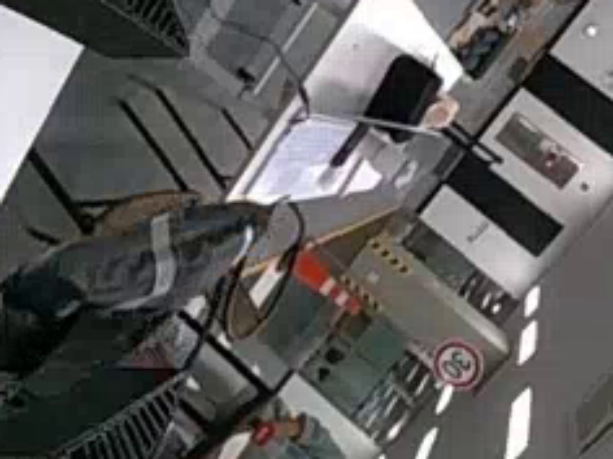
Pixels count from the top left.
**Question:** Camera-to-spot at pixel 590,172 range?
(1) 1215 cm
(2) 853 cm
(3) 599 cm
**Answer:** 2

**Question:** What distance is the spot at pixel 180,105 from the camera at?
(1) 103 cm
(2) 464 cm
(3) 219 cm
**Answer:** 3

**Question:** Tell me how far into the scene the spot at pixel 549,208 sits, measured from the camera.
(1) 2690 cm
(2) 878 cm
(3) 501 cm
(4) 1536 cm
**Answer:** 2

**Question:** So how far away from us is the spot at pixel 362,16 in this picture?
(1) 53 cm
(2) 110 cm
**Answer:** 2

